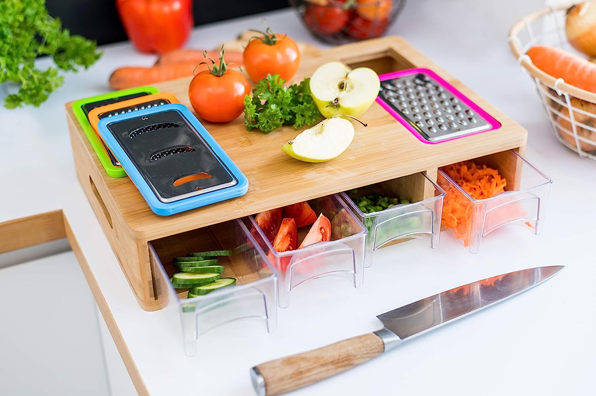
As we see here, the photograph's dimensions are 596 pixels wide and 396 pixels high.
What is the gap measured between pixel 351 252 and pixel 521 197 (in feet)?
0.90

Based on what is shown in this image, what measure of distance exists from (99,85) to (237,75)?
558 mm

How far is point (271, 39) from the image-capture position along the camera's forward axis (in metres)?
1.09

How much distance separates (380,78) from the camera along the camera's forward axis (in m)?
1.13

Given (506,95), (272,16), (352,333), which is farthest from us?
(272,16)

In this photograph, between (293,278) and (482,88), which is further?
(482,88)

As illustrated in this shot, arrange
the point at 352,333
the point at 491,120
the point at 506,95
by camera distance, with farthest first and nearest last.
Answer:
the point at 506,95
the point at 491,120
the point at 352,333

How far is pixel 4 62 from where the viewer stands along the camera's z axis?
124 cm

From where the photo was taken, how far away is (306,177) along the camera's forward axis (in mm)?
899

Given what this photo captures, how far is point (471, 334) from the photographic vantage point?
855 millimetres

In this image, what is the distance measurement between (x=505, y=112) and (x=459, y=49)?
0.31 m

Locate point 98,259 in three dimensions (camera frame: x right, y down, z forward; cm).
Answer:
(-29, 9, 98)

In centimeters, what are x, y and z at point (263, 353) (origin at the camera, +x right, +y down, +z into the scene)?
(-4, 19, 83)

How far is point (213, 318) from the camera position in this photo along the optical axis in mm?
809

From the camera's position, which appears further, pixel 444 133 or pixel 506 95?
pixel 506 95

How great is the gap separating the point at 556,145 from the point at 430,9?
659mm

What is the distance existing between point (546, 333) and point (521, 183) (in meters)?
0.25

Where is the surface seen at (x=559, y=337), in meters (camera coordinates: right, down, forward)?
(0.33, 0.18, 0.85)

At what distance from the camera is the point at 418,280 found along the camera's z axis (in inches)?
37.0

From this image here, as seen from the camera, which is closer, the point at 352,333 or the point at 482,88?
the point at 352,333

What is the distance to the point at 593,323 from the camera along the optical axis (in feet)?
2.84

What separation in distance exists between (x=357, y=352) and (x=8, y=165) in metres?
0.75

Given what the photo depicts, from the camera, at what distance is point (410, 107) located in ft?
3.46
